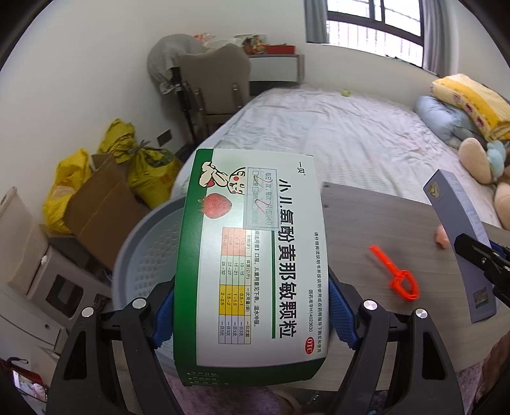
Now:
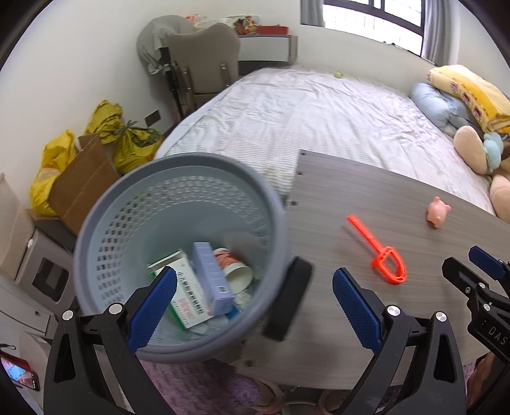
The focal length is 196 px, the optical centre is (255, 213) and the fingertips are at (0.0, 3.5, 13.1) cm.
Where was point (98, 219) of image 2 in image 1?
[134, 248]
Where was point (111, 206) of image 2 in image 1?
[145, 236]
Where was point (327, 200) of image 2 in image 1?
[350, 232]
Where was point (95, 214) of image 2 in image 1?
[131, 244]
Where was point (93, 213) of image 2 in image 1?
[129, 243]
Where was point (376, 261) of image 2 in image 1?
[394, 283]
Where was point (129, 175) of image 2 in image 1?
[162, 207]
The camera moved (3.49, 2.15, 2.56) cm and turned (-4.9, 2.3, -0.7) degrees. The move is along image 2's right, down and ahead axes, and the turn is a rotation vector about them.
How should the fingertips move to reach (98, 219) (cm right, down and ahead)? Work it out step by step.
In image 1: (134, 248)
Lens distortion: too large to triangulate
Depth by eye ~ 20.8 cm
Right of the camera ~ -21.8 cm
Down from the camera ~ 0.8 cm
Offset = (right, down, depth) - fingertips = (-21.8, 0.8, 20.8) - (0.0, 3.5, 13.1) = (-21.8, -2.7, 7.7) cm
Would closing now pinch that exact spot? no
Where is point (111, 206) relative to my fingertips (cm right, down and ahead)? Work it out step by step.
In image 1: (145, 236)
Lens distortion: too large to triangulate
Depth by eye ~ 22.9 cm
Right of the camera ~ -21.0 cm
Down from the camera ~ -1.0 cm
Offset = (right, down, depth) - fingertips = (-21.0, -1.0, 22.9) - (0.0, 3.5, 13.1) = (-21.0, -4.5, 9.8) cm
Would closing now pinch that exact spot? no
